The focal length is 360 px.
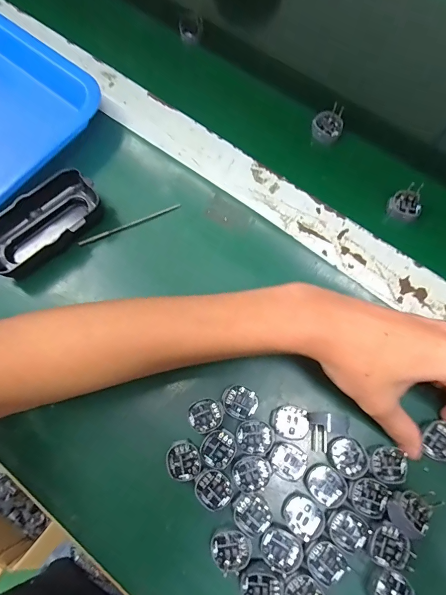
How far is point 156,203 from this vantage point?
33.9cm

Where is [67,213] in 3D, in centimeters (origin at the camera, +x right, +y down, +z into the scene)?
(-14.6, -7.9, 34.1)

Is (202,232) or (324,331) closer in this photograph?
(324,331)

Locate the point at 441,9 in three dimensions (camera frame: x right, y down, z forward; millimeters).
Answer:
(485, -638, 838)

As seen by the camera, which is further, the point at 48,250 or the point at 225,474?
the point at 48,250

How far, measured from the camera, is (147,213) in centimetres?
33.8

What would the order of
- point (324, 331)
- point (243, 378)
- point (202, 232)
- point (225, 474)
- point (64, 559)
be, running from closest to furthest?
point (324, 331)
point (225, 474)
point (243, 378)
point (202, 232)
point (64, 559)

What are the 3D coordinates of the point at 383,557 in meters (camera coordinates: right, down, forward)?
(0.111, 0.179, 0.240)

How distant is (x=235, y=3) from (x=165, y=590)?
1.40m

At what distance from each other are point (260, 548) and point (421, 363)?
16.7cm

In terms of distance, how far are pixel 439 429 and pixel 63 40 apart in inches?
20.58

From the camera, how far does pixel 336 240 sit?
324 mm

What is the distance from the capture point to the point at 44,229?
33.5 centimetres

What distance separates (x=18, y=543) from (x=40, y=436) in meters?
0.69

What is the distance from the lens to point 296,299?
0.785 feet

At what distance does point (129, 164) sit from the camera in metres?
0.35

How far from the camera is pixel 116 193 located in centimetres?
35.1

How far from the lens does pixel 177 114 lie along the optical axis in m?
0.38

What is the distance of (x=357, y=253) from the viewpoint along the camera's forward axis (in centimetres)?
31.9

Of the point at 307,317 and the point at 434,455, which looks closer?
the point at 307,317

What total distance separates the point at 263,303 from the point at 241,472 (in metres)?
0.13

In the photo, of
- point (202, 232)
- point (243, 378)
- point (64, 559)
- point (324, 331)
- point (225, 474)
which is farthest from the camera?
point (64, 559)

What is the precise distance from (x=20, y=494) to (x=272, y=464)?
0.80 meters
